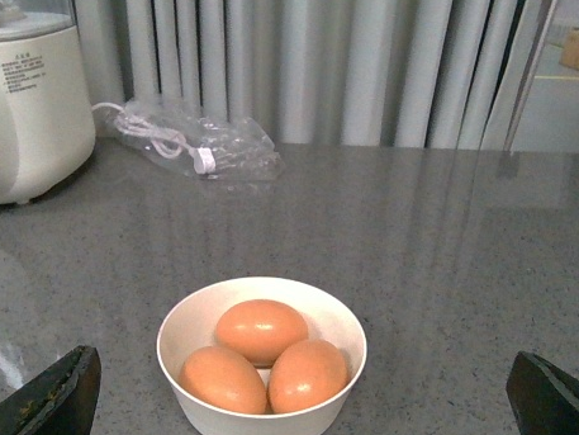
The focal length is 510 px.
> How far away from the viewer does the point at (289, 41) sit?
Roughly 70.1 cm from the viewpoint.
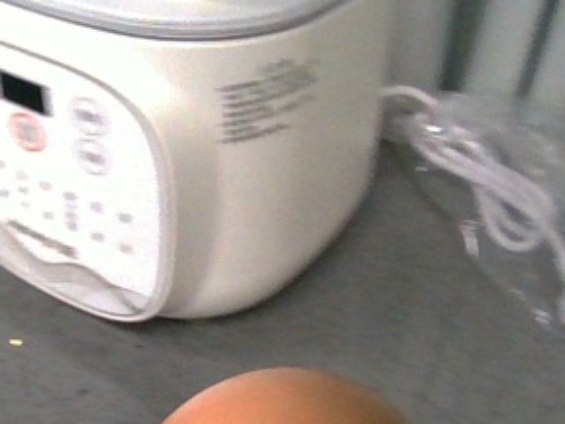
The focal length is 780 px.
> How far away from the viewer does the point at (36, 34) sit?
Roughly 32.2 cm from the viewpoint.
